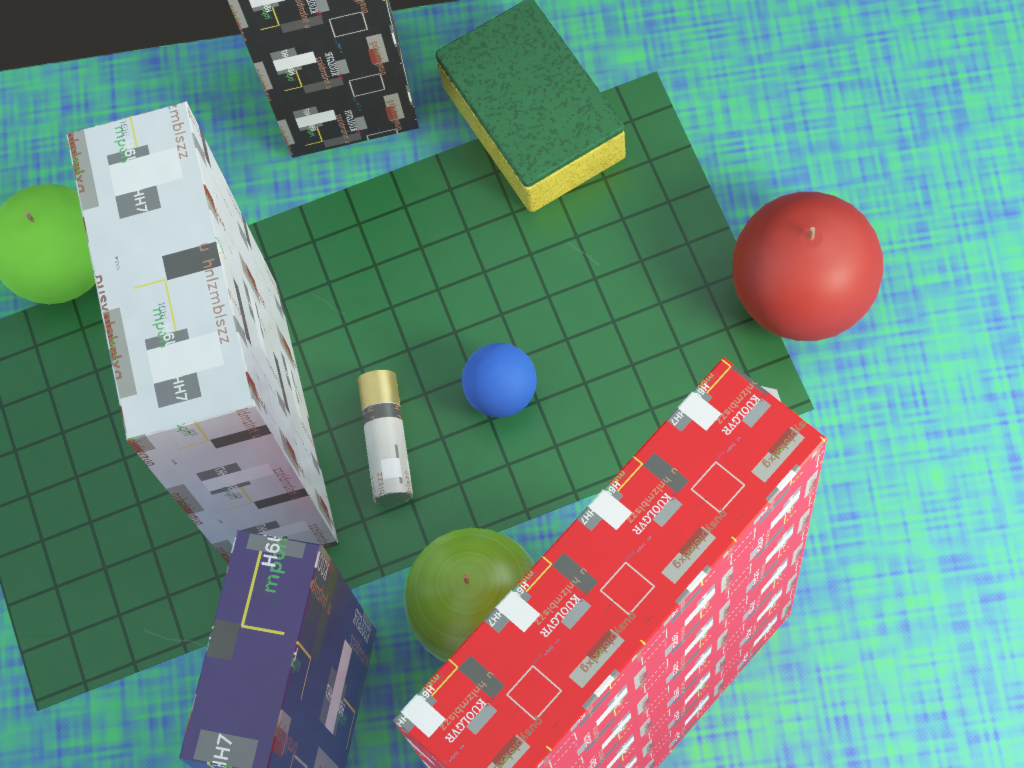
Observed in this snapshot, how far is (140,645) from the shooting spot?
1.037 metres

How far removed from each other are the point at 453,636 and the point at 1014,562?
0.293 metres

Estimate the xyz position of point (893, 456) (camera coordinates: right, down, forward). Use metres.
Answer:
(0.201, 0.038, 1.040)

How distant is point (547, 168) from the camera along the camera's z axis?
3.516ft

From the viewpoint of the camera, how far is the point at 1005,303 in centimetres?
106.4

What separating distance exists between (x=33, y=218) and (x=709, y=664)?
439 millimetres

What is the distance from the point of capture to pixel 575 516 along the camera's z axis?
104.2 centimetres

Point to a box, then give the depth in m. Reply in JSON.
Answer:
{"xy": [197, 333], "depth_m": 0.856}

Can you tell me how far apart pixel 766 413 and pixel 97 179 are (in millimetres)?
329

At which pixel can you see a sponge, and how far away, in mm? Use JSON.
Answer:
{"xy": [531, 104], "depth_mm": 1086}

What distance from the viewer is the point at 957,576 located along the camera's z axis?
3.328 ft

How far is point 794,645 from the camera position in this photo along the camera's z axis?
3.310 ft

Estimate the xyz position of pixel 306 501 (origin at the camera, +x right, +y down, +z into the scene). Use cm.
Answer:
(-10.1, 5.8, 97.0)

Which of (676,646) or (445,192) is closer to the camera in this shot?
(676,646)

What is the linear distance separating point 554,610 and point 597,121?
0.413 meters

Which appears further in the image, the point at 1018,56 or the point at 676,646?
the point at 1018,56

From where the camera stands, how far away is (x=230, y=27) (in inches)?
66.11

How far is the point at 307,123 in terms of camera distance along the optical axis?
43.21 inches

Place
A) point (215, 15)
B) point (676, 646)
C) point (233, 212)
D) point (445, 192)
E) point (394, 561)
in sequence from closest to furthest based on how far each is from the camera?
point (676, 646)
point (233, 212)
point (394, 561)
point (445, 192)
point (215, 15)
